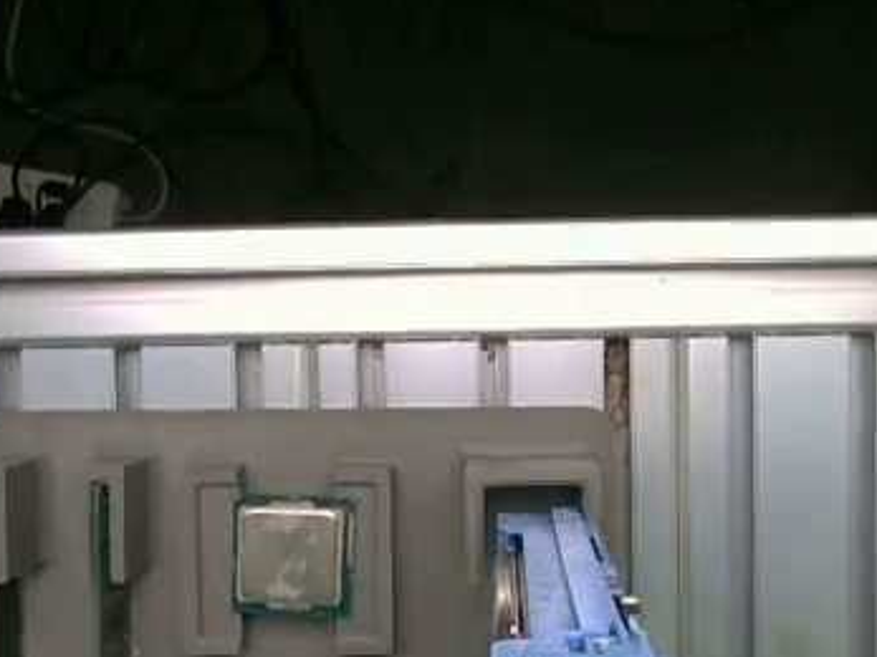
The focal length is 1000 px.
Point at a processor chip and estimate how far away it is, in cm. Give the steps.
Location: (294, 542)
Opposite edges: (294, 496), (294, 612)
Apparent span = 612 - 496 = 116 px
Actual span ~ 3.6 cm
Depth = focal length * actual span / apparent span = 1000 * 3.6 / 116 = 31.0 cm
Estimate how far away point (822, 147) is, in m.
1.13
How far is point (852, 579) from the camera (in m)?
0.32
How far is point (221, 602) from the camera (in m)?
0.31
